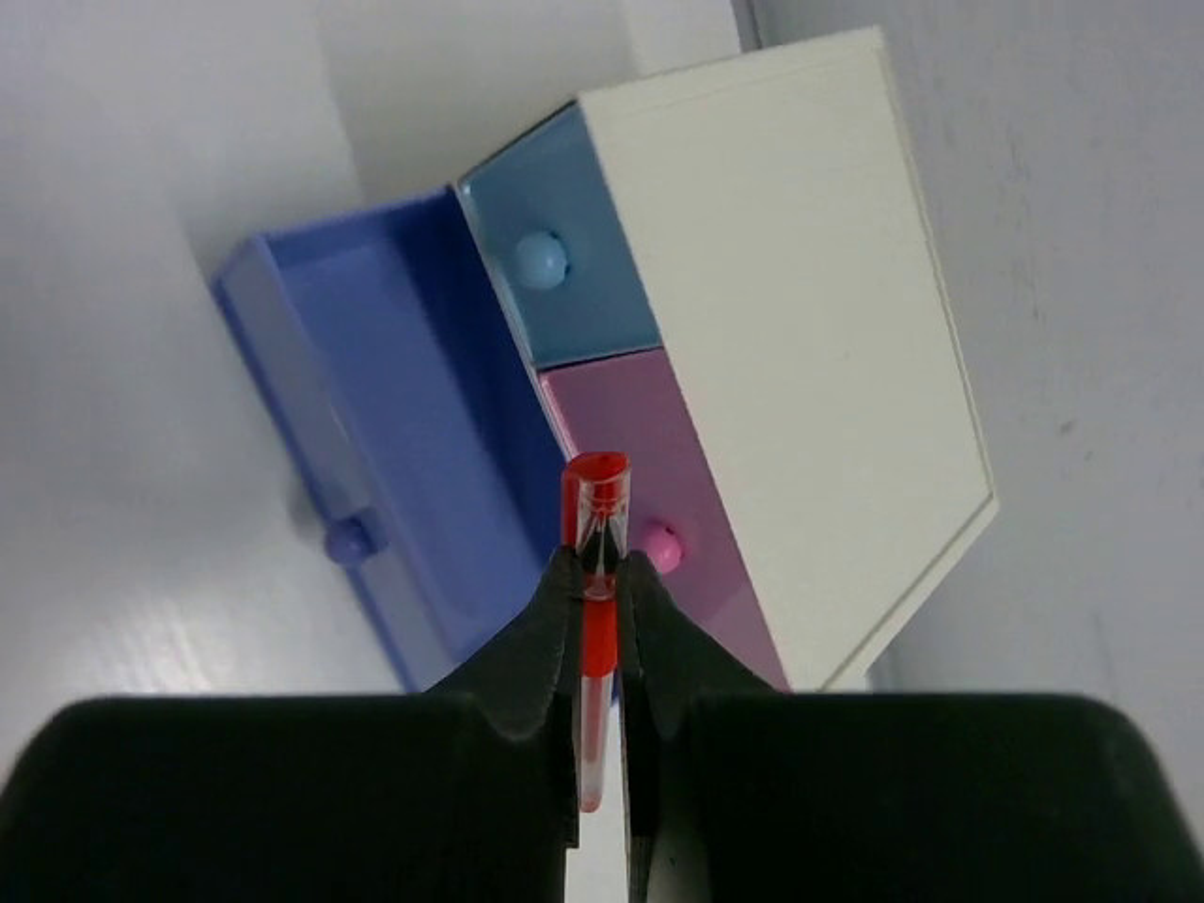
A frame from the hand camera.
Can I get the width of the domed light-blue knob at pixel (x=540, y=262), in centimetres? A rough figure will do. 2 centimetres
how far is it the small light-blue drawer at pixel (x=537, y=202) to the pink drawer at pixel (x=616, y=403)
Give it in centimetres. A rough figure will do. 7 centimetres
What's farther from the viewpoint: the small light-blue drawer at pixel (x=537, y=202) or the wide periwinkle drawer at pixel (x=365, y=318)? The wide periwinkle drawer
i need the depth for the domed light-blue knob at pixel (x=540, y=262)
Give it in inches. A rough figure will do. 10 inches
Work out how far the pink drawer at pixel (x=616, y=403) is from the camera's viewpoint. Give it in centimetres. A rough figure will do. 26 centimetres
